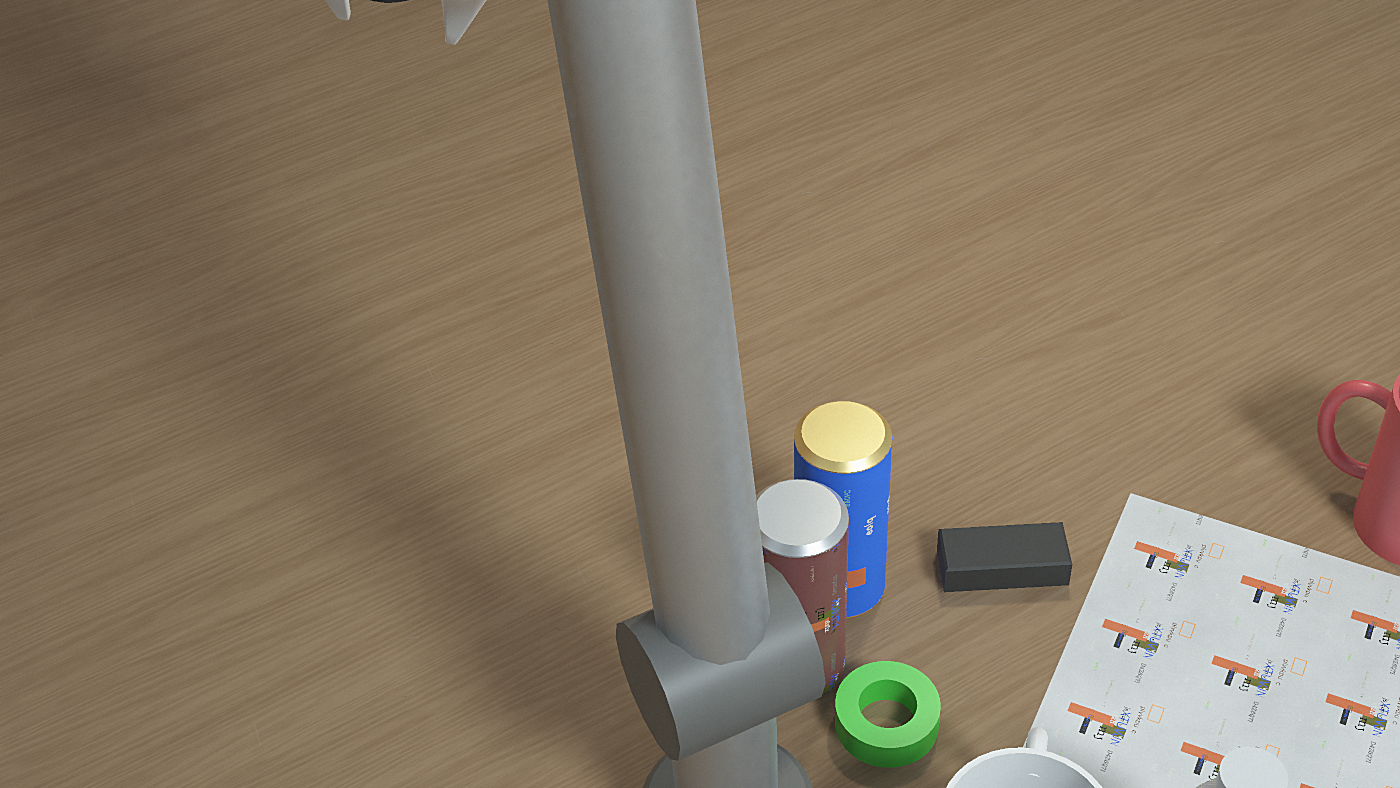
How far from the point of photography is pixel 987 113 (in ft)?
4.633

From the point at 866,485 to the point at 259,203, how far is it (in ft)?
1.934

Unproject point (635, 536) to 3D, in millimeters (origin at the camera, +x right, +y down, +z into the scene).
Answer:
(-39, 87, 1132)

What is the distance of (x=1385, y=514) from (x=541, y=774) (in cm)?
50.7

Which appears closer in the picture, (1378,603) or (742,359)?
(1378,603)

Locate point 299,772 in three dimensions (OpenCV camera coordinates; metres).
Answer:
(-0.220, 0.208, 1.023)

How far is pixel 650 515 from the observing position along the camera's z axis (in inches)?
31.19

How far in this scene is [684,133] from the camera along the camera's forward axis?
0.680m

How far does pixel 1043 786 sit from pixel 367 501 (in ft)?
1.547

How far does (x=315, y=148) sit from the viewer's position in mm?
1415

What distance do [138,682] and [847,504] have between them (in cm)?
42.2

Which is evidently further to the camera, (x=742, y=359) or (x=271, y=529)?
(x=742, y=359)

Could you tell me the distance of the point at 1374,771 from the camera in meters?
0.995

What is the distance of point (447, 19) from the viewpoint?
3.277 feet

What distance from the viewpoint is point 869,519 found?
1020 mm

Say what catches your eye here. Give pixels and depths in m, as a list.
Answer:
- can (861, 480): 0.993 m

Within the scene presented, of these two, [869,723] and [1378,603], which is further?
[1378,603]

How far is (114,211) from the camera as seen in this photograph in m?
1.372
